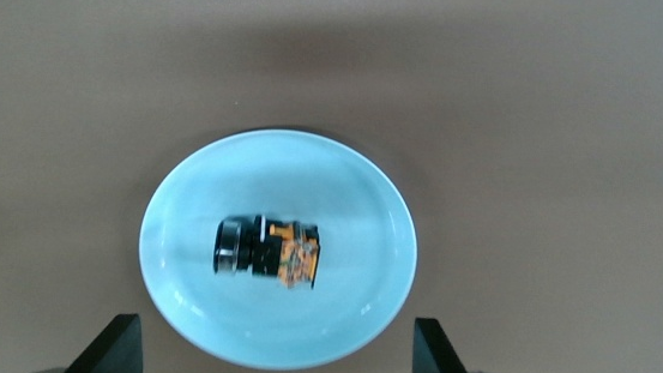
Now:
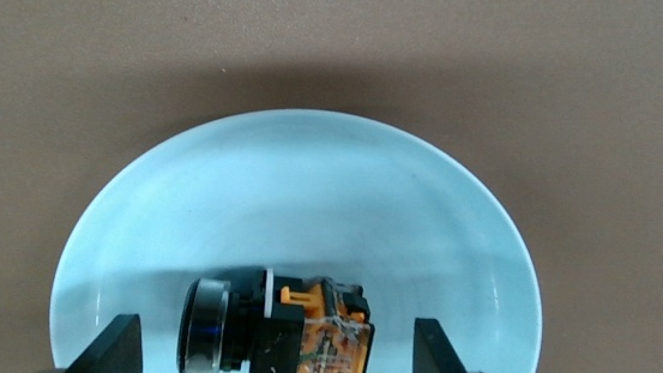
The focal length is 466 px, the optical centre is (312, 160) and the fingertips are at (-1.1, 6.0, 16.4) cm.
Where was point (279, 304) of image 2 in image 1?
[268, 235]
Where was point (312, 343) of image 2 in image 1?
[286, 255]
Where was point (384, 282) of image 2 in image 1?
[329, 222]
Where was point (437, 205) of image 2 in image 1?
[363, 184]
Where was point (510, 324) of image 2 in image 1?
[401, 247]
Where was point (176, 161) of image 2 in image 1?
[209, 155]
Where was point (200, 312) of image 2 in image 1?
[225, 238]
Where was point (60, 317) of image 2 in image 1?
[144, 243]
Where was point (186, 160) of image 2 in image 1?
[215, 154]
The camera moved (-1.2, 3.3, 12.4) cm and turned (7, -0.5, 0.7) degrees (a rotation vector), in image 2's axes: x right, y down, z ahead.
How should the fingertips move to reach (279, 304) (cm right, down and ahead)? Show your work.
In image 1: (268, 235)
Lens distortion: small, but the shift is too small to rely on once the turn is undone
Depth by eye ≈ 16.3 cm
Right of the camera = (x - centre x) × depth / focal length = (279 - 312) × 16.3 / 466 = -1.2 cm
Down from the camera = (y - centre y) × depth / focal length = (304 - 160) × 16.3 / 466 = 5.0 cm
Offset = (right, down, depth) - fingertips = (-1.2, 5.0, 16.3) - (-1.1, 6.0, 16.4) = (-0.1, -1.0, -0.1) cm
Would the fingertips close on that exact spot? yes
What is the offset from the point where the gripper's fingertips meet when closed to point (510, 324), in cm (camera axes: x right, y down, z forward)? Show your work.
In image 1: (401, 247)
Lens distortion: small
Corrected for the turn = (401, 247) rotated by (-7, 0.5, -0.7) degrees = (410, 307)
Disparity in x = 410 - 510 = -100 px
Pixels from centre = 410 - 312 = 98 px
Depth = (focal length × move right - pixels from centre × move ahead) / disparity = (466 × (-1.2) - 98 × 12.4) / (-100) = (-559.2 - 1215.2) / (-100) = -1774.4 / (-100) = 17.7 cm
Right of the camera = (x - centre x) × depth / focal length = (510 - 312) × 17.7 / 466 = 7.5 cm
Down from the camera = (y - centre y) × depth / focal length = (324 - 160) × 17.7 / 466 = 6.2 cm
Offset = (right, down, depth) - fingertips = (7.5, 6.2, 17.7) - (-1.1, 6.0, 16.4) = (8.6, 0.2, 1.3) cm
Would the fingertips close on that exact spot? no
